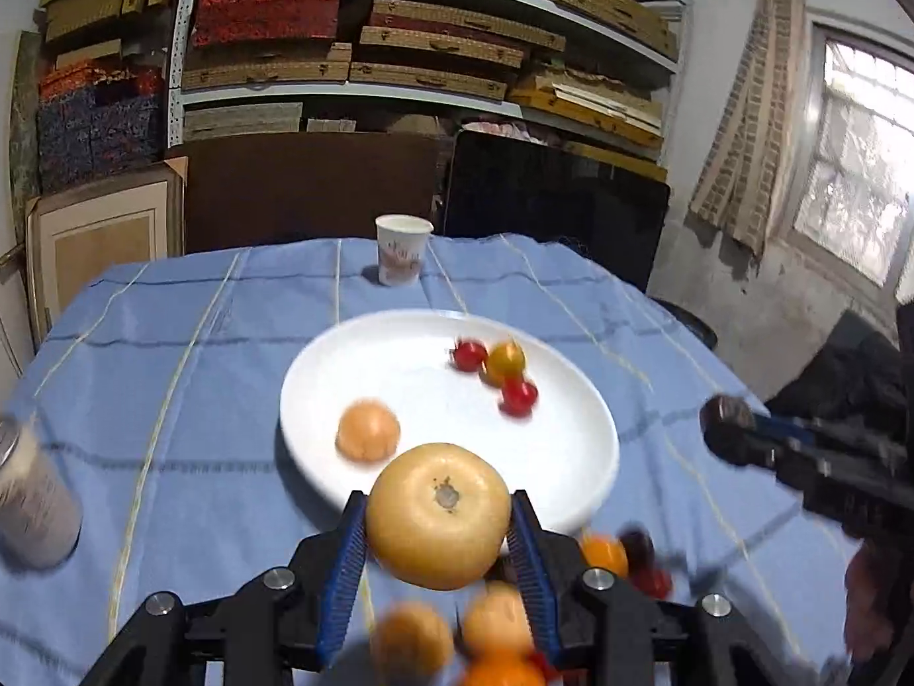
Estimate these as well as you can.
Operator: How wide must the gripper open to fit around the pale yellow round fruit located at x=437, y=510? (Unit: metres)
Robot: 0.039 metres
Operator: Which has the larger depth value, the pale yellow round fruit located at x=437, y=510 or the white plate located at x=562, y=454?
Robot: the white plate
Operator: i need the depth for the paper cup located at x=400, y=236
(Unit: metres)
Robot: 0.465 metres
